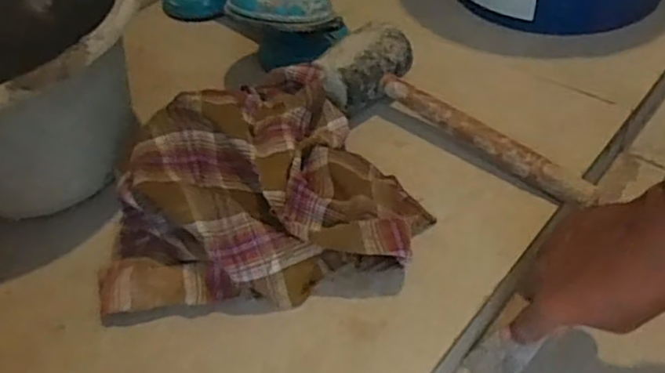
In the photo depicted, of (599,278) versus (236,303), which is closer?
(599,278)

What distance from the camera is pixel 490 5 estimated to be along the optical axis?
28.80 inches

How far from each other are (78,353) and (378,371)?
223 millimetres

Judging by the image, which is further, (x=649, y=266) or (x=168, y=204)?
(x=168, y=204)

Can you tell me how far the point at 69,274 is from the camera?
0.510 metres

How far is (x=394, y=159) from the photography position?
58.4 centimetres

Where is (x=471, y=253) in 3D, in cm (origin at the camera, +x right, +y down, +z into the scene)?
(11.3, 5.5, 49.7)

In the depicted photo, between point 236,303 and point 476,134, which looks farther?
point 476,134

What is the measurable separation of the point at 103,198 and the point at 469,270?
33.3cm

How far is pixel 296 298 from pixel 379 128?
0.736 ft

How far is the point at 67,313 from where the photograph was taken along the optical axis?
482 millimetres

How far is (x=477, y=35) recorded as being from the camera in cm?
73.1

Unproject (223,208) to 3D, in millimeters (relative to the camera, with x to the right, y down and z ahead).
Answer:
(-83, 17, 463)

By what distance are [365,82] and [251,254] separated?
224 millimetres

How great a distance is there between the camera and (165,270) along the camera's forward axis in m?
0.464

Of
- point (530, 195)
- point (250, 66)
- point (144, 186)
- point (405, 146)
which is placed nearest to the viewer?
point (144, 186)

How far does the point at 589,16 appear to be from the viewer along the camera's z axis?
0.694 meters

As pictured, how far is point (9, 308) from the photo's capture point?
489mm

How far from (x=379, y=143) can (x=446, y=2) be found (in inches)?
11.50

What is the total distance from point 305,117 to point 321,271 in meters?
0.138

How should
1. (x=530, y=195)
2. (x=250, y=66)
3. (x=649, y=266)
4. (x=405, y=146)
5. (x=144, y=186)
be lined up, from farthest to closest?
1. (x=250, y=66)
2. (x=405, y=146)
3. (x=530, y=195)
4. (x=144, y=186)
5. (x=649, y=266)

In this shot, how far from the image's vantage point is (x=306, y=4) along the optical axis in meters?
0.603

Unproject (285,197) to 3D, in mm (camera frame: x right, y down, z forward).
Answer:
(-37, 9, 472)
